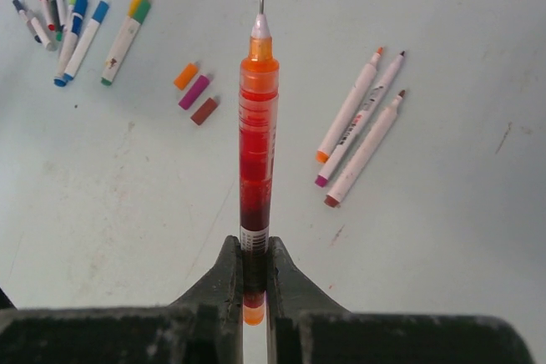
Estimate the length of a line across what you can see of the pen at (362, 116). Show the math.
Actual size ≈ 13.2 cm
Edges: (319, 186), (402, 52)
Size in pixels = sqrt((402 - 319)^2 + (186 - 52)^2) = 158 px
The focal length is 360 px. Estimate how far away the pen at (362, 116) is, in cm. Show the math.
Distance = focal length * actual size / size in pixels = 360 * 13.2 / 158 = 30.1 cm
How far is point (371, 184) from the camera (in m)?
0.29
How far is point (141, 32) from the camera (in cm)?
46.4
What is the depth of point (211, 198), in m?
0.35
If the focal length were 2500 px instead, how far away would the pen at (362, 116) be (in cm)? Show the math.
Distance = focal length * actual size / size in pixels = 2500 * 13.2 / 158 = 208.9 cm
